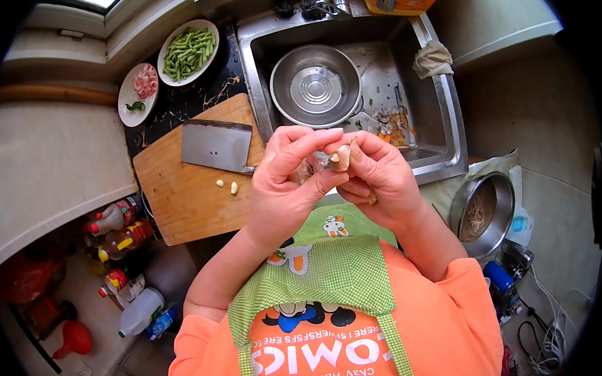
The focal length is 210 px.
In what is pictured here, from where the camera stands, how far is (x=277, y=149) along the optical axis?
0.632 feet

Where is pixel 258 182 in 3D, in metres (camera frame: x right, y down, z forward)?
(-0.037, -0.005, 0.178)

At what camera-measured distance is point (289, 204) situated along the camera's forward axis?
18.1 centimetres

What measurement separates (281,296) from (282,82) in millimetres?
609

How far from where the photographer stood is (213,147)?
0.460 m

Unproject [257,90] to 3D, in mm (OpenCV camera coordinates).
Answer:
(-103, -239, 459)

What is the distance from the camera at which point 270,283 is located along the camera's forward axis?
7.77 inches

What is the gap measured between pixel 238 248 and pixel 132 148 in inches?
23.16

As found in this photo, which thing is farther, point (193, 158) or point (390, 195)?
point (193, 158)

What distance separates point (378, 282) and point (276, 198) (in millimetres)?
152

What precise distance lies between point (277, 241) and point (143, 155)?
55.0 centimetres

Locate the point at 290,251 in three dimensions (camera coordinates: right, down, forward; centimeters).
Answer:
(-1.4, 8.9, 28.1)

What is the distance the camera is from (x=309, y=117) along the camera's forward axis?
62.9 cm

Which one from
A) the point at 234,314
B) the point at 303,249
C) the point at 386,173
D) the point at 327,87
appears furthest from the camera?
the point at 327,87

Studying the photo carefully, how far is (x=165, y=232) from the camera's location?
1.790ft

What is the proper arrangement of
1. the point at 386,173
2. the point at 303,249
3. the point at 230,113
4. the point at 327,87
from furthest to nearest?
the point at 327,87, the point at 230,113, the point at 303,249, the point at 386,173

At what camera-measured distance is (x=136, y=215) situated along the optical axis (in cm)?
51.3

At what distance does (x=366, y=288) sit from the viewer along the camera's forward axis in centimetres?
20.6

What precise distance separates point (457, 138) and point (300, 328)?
0.592m

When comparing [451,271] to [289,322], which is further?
[451,271]

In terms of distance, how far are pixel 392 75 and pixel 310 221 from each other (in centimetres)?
59.8

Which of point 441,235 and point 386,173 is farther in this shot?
point 441,235

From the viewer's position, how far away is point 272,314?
19.7cm
